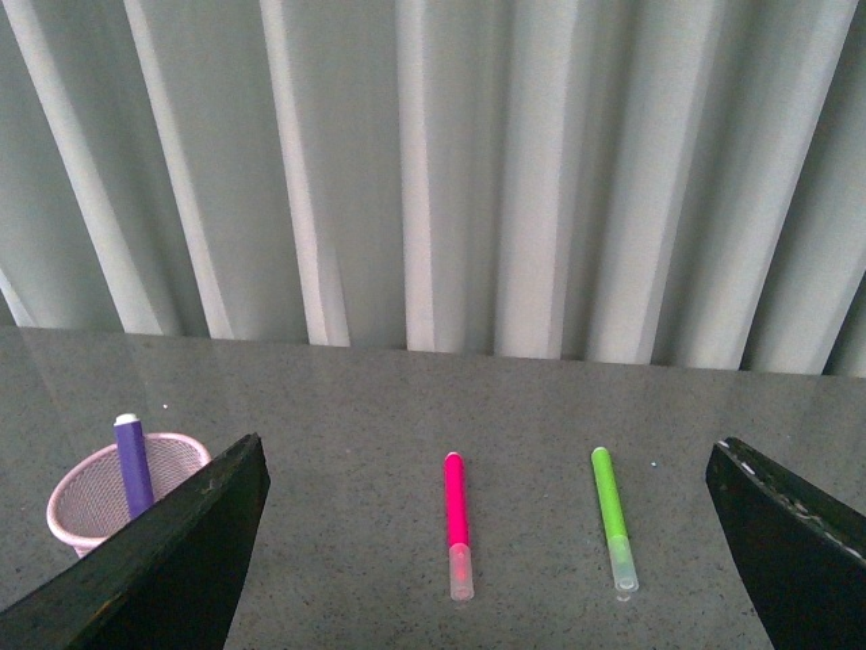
1. Should the purple pen seen at (127,425) be slid right or left to be centred horizontally, assuming the camera doesn't move?
right
2. gripper needs to line up with the yellow-green pen seen at (609,494) — move left or right?
right
3. The pink pen seen at (455,488) is the destination. Which way should the purple pen seen at (127,425) be pushed: left or right?
right
4. Retreating from the pink pen seen at (455,488): gripper down or up in the image?
up
5. In which vertical direction within the image would the gripper move away from the yellow-green pen seen at (609,494)?
up
